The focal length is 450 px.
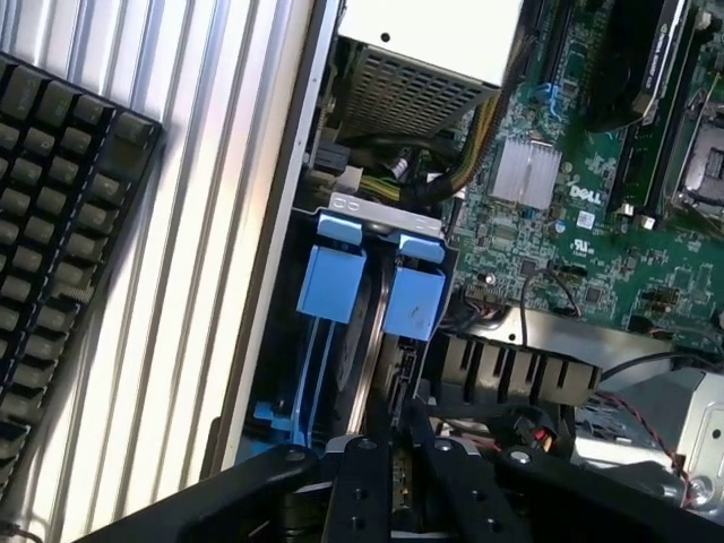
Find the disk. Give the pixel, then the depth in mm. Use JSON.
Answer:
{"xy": [364, 379], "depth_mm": 185}

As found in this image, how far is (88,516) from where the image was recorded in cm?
32.1

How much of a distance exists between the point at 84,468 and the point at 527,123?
407 millimetres

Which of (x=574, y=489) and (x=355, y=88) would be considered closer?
(x=574, y=489)

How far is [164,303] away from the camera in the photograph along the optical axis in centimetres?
31.6

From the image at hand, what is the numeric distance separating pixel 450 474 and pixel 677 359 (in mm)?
369

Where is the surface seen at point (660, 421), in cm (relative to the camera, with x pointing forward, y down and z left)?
(28.4, 9.4, -19.3)

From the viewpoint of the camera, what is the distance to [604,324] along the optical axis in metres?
0.346

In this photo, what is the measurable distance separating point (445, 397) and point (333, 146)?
5.81 inches

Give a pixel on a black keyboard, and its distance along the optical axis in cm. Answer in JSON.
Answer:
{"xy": [57, 227], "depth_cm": 26.8}

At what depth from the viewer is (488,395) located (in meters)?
0.251

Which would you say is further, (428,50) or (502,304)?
(502,304)

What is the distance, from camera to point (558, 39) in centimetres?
31.3

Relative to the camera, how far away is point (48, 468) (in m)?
0.315

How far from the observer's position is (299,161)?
15.0cm

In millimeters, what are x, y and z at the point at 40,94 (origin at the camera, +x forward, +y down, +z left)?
(260, -108, 190)

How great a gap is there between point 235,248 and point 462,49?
212 mm

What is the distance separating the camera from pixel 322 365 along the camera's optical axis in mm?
213

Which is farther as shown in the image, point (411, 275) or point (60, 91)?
point (60, 91)
